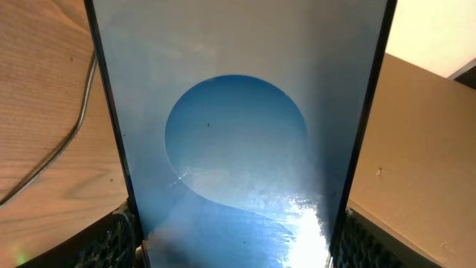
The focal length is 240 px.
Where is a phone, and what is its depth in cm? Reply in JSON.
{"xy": [240, 77], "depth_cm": 6.9}
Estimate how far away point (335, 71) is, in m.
0.067
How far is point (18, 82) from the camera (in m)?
0.212
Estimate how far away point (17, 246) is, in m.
0.315
